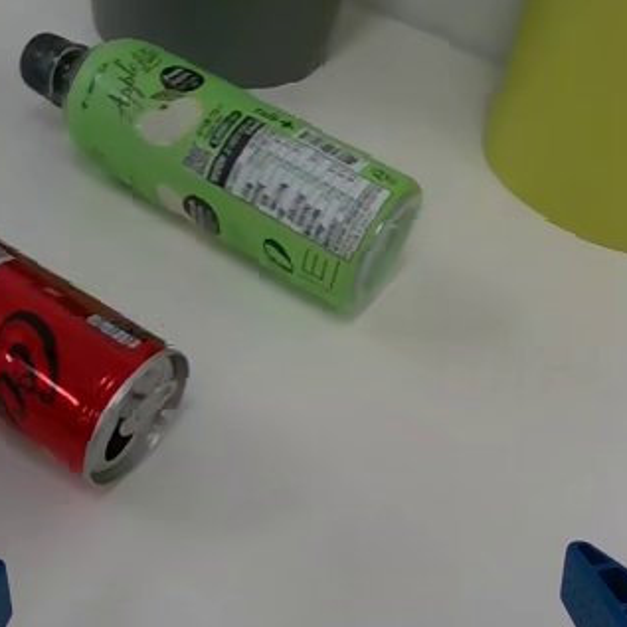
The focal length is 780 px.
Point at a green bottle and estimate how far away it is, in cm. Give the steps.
Location: (305, 208)
Endpoints: (179, 214), (244, 92)
Span in pixels = sqrt((244 - 179)^2 + (214 - 92)^2) = 138 px
Actual span: about 6.1 cm
Depth = focal length * actual span / span in pixels = 780 * 6.1 / 138 = 34.5 cm
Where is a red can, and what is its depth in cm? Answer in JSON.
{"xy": [72, 374], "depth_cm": 23.7}
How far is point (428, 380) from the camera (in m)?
0.333
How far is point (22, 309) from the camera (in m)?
0.247
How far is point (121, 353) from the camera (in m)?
0.241
